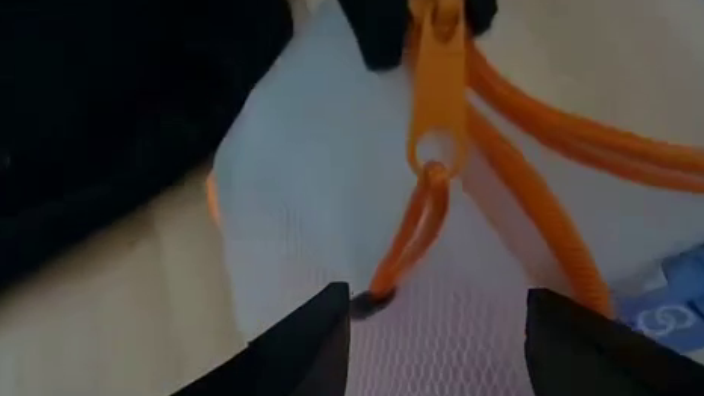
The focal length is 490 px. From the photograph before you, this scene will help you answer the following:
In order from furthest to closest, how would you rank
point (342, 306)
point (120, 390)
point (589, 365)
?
1. point (120, 390)
2. point (342, 306)
3. point (589, 365)

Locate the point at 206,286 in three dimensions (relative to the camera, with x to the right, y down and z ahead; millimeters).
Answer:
(-81, 50, 276)

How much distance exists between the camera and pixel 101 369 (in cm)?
26.5

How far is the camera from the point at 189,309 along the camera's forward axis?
272 mm

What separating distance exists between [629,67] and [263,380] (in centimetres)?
32.1

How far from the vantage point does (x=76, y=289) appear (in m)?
0.283

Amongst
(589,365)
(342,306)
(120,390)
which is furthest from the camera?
(120,390)

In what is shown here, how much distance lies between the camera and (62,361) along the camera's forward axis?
10.57 inches

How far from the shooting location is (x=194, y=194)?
0.297 m

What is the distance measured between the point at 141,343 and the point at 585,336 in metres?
0.253

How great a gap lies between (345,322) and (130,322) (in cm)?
22.1

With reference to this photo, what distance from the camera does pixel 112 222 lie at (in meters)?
0.295

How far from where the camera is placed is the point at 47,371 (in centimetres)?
26.7

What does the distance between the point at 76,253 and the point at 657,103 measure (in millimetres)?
359

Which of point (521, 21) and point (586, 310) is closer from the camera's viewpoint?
point (586, 310)

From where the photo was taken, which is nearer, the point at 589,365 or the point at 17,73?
the point at 589,365

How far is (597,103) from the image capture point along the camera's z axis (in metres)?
0.294

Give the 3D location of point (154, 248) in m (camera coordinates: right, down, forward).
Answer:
(-0.113, 0.029, 0.287)

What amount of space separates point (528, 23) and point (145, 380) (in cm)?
31.5

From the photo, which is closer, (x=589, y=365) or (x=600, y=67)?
(x=589, y=365)

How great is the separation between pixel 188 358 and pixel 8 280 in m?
0.111

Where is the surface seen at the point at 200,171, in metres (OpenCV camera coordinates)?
(-0.091, -0.016, 0.302)

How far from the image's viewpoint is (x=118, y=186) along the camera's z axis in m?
0.282
